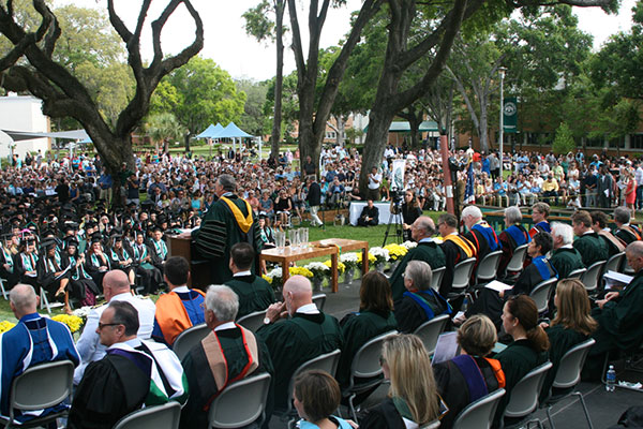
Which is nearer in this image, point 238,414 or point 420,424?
point 420,424

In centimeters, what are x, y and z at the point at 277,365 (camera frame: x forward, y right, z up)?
(466, -33, -111)

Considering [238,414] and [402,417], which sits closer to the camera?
[402,417]

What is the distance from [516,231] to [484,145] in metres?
34.1

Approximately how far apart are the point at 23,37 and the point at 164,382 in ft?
53.4

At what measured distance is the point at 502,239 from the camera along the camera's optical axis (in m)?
8.73

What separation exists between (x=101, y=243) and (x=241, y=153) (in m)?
34.1

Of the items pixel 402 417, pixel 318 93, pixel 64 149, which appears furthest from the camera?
pixel 64 149

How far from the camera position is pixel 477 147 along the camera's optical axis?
60719mm

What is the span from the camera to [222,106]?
7400 centimetres

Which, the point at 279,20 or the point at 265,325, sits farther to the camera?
the point at 279,20

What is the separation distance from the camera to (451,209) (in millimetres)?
11828

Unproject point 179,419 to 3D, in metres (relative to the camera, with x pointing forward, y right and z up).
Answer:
(3.89, -0.88, -1.27)

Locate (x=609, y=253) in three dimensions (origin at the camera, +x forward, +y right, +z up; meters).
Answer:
(8.17, 3.74, -0.51)

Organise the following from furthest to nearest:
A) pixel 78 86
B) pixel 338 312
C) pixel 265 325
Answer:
pixel 78 86, pixel 338 312, pixel 265 325

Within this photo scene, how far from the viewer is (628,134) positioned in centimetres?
4212

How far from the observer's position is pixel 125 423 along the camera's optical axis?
3.42m

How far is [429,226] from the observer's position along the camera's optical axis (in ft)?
24.0

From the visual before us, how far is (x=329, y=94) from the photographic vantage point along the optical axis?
826 inches

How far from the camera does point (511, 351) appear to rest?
4297 mm

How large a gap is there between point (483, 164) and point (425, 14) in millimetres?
8464

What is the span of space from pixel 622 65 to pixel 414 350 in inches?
1069

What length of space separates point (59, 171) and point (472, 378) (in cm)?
2994
